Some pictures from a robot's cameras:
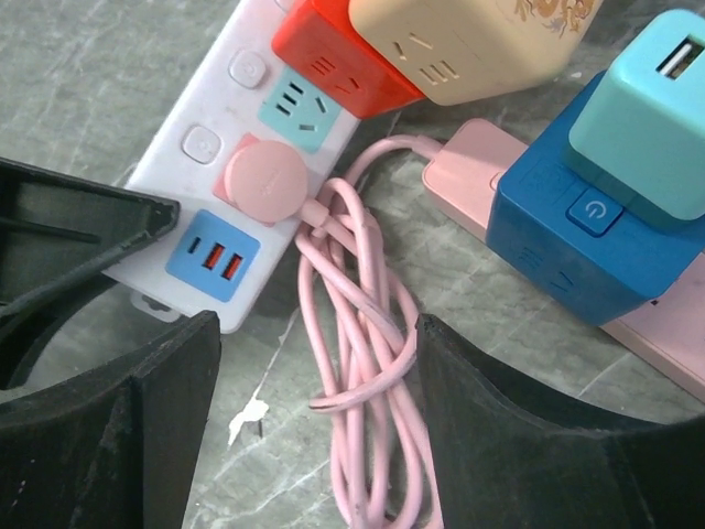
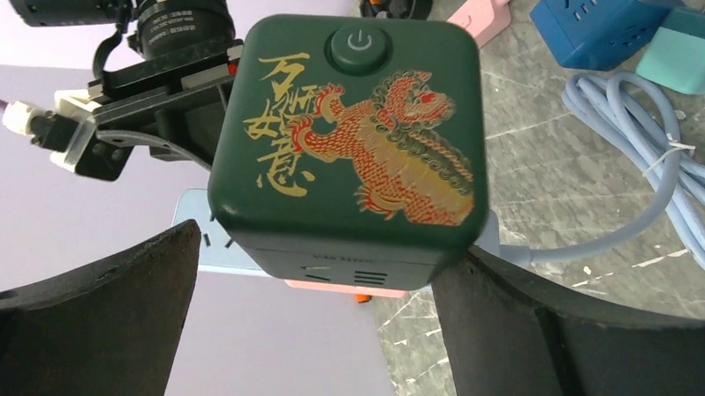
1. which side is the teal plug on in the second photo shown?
right
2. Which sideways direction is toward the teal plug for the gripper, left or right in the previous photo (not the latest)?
right
